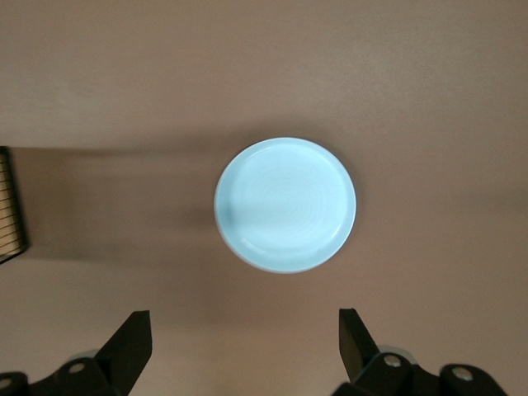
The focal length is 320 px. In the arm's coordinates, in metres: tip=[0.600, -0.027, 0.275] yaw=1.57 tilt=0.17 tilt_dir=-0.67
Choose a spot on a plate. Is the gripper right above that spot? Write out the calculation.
Plate: at (285, 195)
Where the gripper would land: (278, 192)
Error right in the picture: about 0.009 m
Error up in the picture: about -0.005 m
Picture right, in the arm's axes = (cos(yaw), sin(yaw)) = (cos(1.57), sin(1.57)) = (0.001, 1.000)
Picture up, in the arm's axes = (-sin(yaw), cos(yaw)) = (-1.000, 0.001)
Move = error right * picture right + error up * picture up = 0.009 * (0.001, 1.000) + (-0.005) * (-1.000, 0.001) = (0.005, 0.009) m
New position = tip + move = (0.600, -0.027) + (0.005, 0.009) = (0.605, -0.018) m
Distance to move = sqrt(0.005^2 + 0.009^2) = 0.010 m
Lined up (within 0.02 m)? 0.010 < 0.02, so yes
